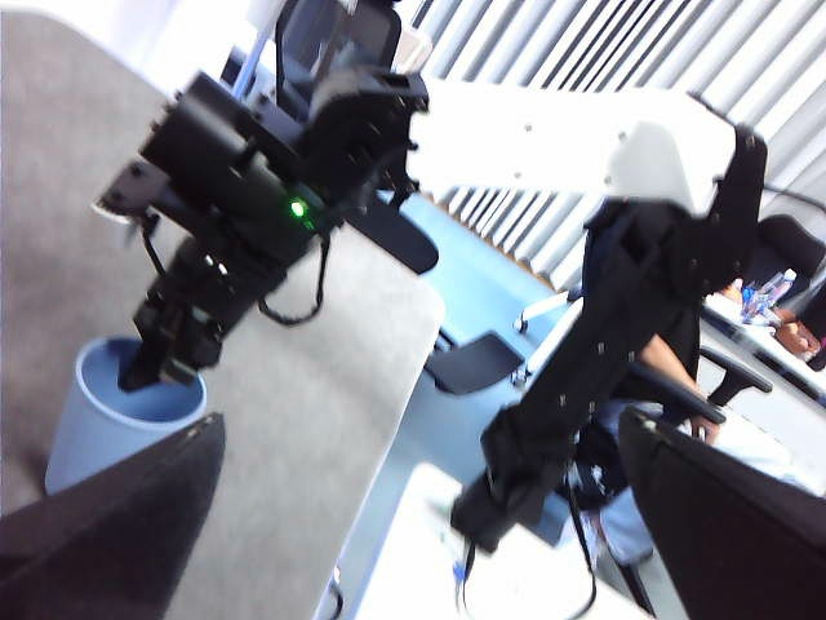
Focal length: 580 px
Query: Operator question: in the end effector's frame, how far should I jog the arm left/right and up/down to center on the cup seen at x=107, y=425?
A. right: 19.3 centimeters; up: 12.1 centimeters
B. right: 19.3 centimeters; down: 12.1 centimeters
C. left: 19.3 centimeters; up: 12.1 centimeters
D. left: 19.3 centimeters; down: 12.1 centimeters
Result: D.
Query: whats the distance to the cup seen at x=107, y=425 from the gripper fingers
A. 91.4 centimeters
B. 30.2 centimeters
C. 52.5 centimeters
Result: B.
